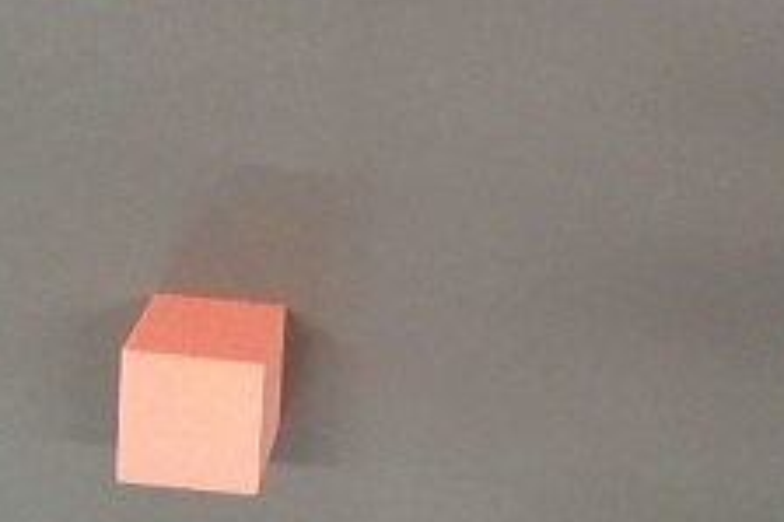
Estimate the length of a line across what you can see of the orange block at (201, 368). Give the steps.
Real size: about 8.3 cm
Edges: (190, 488), (209, 296)
Apparent size = sqrt((209 - 190)^2 + (488 - 296)^2) = 193 px
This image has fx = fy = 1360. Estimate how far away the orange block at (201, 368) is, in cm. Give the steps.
Depth = focal length * real size / apparent size = 1360 * 8.3 / 193 = 58.5 cm
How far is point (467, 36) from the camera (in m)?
0.582
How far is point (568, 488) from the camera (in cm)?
64.1
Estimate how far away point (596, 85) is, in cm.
58.8
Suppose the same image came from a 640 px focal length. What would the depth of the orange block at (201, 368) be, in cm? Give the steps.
Depth = focal length * real size / apparent size = 640 * 8.3 / 193 = 27.5 cm
